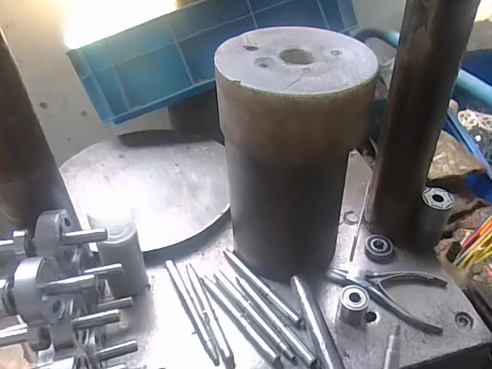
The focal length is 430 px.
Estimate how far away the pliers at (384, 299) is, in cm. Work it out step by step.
Edges: (327, 272), (443, 330)
Actual span parallel to the image plane ≈ 14.9 cm
Apparent span = √((443 − 327)² + (330 − 272)²) = 130 px
Distance = focal length × actual span ÷ apparent span = 430 × 14.9 ÷ 130 = 49.3 cm
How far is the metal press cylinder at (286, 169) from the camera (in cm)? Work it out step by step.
Edges: (286, 25), (286, 281)
Actual span parallel to the image plane ≈ 27.6 cm
Apparent span = 281 − 25 = 256 px
Distance = focal length × actual span ÷ apparent span = 430 × 27.6 ÷ 256 = 46.4 cm
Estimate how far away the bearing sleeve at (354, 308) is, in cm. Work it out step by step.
Edges: (354, 285), (354, 326)
Actual span parallel to the image plane ≈ 4.5 cm
Apparent span = 326 − 285 = 41 px
Distance = focal length × actual span ÷ apparent span = 430 × 4.5 ÷ 41 = 47.2 cm
